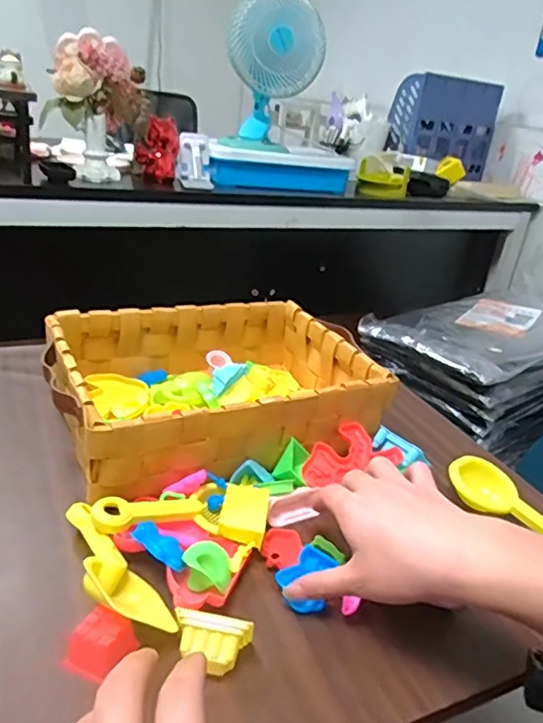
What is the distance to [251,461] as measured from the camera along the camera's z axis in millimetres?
538

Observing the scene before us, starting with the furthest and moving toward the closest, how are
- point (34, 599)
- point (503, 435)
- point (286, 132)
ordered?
1. point (286, 132)
2. point (503, 435)
3. point (34, 599)

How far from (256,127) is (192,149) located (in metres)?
0.194

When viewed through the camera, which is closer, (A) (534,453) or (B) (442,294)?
(A) (534,453)

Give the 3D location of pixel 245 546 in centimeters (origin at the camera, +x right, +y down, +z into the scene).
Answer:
(-2.0, 14.7, 44.7)

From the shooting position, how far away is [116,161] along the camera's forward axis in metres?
1.386

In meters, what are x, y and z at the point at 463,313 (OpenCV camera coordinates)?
(0.435, -0.108, 1.272)

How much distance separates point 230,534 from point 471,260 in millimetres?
1583

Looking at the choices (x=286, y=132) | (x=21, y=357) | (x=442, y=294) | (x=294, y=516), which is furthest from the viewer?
(x=286, y=132)

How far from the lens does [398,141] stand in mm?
1685

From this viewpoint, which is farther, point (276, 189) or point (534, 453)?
point (276, 189)

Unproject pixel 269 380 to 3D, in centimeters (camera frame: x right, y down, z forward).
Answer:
(-0.3, 2.3, 68.1)

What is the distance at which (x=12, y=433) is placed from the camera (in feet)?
1.887

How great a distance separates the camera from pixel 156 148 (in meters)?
1.195

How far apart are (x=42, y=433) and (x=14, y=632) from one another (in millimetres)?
242

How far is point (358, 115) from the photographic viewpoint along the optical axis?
5.431 feet

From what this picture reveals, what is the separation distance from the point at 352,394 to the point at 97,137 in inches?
33.38

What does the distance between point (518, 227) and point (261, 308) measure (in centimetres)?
127.3

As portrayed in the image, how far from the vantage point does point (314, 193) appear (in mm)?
1379

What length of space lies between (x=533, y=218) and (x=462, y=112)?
388mm

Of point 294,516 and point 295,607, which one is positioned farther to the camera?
point 294,516

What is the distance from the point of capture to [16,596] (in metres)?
0.401

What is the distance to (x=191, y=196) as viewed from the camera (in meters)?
1.211
